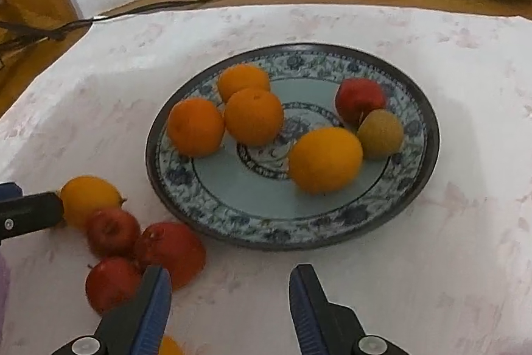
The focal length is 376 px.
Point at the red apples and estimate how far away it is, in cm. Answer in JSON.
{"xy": [170, 251], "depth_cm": 16.4}
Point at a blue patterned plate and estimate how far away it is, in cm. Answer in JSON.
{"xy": [292, 237], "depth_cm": 17.4}
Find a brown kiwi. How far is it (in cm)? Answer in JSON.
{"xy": [380, 133], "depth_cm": 18.9}
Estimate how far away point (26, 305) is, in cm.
19.0
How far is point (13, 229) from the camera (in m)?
0.161
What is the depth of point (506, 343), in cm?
12.3
